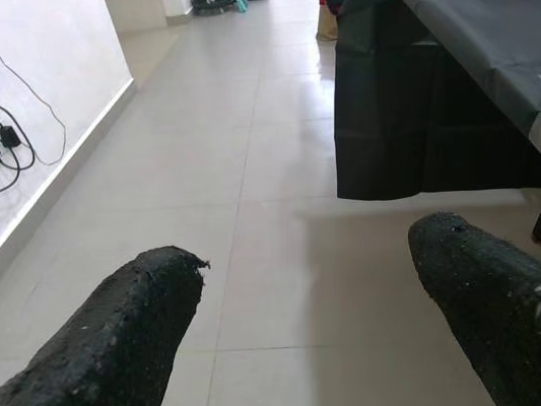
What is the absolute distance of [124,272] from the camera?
81 millimetres

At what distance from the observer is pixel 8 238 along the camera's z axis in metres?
1.26

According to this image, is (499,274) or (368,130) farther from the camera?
(368,130)

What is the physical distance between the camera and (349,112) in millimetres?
905

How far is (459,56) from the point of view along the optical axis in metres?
0.36

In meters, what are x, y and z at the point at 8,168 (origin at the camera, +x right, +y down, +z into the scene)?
(-0.766, -0.099, 1.278)

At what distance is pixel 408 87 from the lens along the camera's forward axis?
0.84 meters

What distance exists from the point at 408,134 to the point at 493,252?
0.89 m

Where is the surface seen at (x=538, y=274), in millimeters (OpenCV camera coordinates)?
(43, 11, 64)

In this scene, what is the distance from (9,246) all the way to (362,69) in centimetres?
111.3

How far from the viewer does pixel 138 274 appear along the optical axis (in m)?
0.08

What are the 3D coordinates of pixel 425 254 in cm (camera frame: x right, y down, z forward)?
(3.5, 1.2, 9.3)

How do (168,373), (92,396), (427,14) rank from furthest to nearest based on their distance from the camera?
(427,14) > (168,373) > (92,396)

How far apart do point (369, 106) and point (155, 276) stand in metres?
0.85

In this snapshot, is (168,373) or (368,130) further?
(368,130)

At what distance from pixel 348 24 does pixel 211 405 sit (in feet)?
2.67

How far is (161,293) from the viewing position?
0.08 metres

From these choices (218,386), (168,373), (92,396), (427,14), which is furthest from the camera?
(218,386)

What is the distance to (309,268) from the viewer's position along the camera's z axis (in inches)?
43.77

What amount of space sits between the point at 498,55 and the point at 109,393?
350mm

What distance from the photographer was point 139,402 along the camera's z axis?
7.0 centimetres

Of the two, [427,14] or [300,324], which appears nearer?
[427,14]
